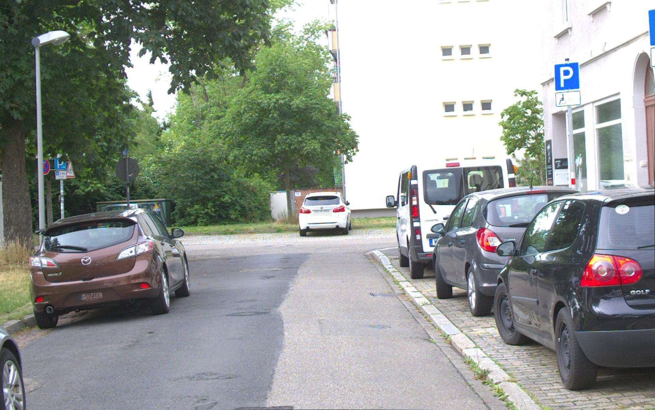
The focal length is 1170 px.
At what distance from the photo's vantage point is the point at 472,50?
190ft

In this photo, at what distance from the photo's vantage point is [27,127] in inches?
1027

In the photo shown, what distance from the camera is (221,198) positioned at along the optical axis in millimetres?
54892

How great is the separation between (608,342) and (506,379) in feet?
4.72

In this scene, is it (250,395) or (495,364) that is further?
(495,364)

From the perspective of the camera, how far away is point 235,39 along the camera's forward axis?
971 inches

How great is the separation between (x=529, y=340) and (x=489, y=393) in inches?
81.9

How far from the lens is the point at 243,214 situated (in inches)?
2182

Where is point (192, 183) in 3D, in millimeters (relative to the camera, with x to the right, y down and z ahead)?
(-6231, -793, 54712)

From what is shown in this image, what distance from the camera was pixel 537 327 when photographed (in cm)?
1194

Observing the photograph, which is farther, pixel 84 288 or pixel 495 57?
pixel 495 57

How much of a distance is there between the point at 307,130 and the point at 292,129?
1.61 metres

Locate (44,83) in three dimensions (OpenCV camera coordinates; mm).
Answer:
(-5732, -2367, 23872)

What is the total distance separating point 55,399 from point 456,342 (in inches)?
170

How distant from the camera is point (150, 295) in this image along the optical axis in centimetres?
1499

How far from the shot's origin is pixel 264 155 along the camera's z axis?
46977mm

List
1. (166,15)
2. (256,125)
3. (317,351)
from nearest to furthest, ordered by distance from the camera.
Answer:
(317,351)
(166,15)
(256,125)

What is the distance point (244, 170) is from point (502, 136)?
12.8m

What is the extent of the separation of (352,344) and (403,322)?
233 cm

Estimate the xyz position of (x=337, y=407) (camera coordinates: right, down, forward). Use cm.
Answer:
(9, 146, 830)

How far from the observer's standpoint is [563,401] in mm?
8365

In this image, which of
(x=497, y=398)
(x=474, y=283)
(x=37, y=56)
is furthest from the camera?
(x=37, y=56)
